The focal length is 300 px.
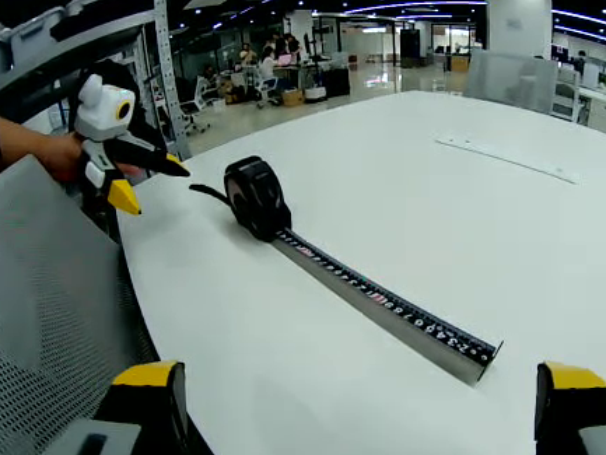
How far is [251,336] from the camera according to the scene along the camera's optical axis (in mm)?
231

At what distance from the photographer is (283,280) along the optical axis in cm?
28.1

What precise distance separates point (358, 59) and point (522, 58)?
5.152 m

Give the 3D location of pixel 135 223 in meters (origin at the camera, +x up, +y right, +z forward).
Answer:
(0.007, -0.283, 0.442)

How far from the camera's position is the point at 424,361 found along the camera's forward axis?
18.3 centimetres

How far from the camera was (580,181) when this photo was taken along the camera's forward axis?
0.348 metres

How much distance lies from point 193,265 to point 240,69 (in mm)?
5790

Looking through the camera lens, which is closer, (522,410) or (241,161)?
(522,410)

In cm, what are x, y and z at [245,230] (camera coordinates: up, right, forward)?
(-0.3, -7.2, 36.6)

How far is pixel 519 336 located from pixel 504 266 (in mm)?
85

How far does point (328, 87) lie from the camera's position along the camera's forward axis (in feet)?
14.670

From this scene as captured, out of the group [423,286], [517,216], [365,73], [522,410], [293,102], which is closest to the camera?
[522,410]

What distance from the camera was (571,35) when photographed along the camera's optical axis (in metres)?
3.208

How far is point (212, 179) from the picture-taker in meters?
0.529

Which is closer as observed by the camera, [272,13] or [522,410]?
[522,410]

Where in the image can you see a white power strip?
[508,158]

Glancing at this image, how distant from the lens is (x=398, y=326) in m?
0.206

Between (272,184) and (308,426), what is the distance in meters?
0.240

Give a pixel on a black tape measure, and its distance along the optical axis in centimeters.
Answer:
(258, 196), 31.7 centimeters
